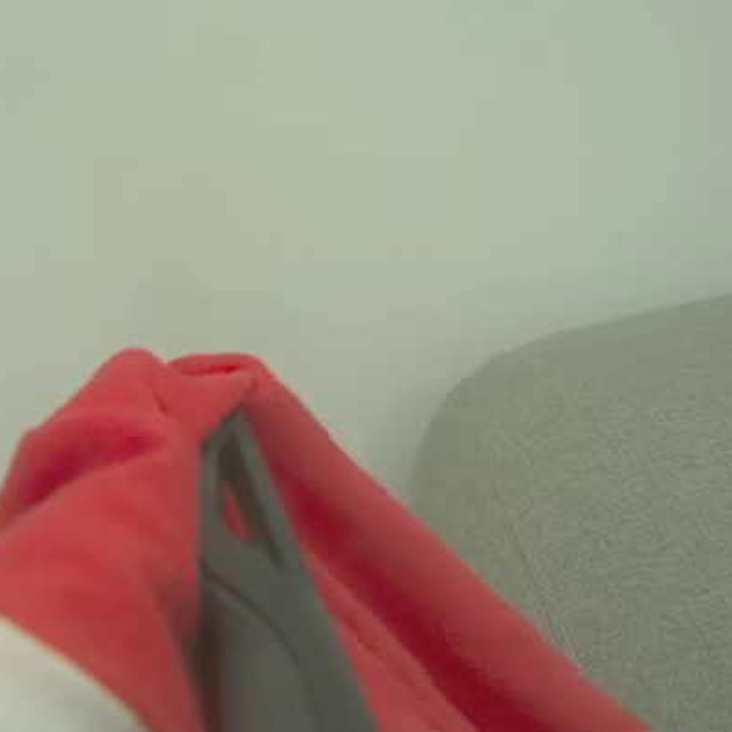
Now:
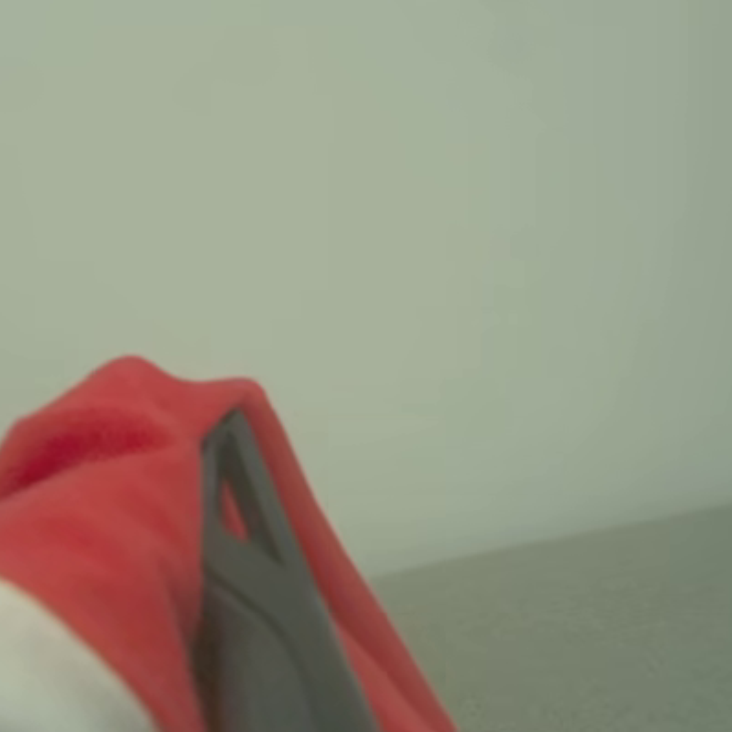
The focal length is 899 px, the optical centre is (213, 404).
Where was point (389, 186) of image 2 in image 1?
out of view
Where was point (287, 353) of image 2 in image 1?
[551, 50]
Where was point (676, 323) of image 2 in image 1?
out of view
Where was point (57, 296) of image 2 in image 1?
out of view
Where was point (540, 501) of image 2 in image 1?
out of view
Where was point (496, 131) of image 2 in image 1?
out of view
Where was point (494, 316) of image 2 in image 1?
out of view
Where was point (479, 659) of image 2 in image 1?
out of view
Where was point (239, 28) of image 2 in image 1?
out of view
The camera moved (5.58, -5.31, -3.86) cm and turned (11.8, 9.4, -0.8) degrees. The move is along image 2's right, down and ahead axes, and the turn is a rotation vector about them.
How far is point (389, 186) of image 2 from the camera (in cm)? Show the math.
In image 1: out of view, so can't triangulate
Depth by eye: about 55.6 cm
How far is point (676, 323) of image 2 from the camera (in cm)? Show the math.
In image 1: out of view, so can't triangulate
Depth by eye: about 59.0 cm
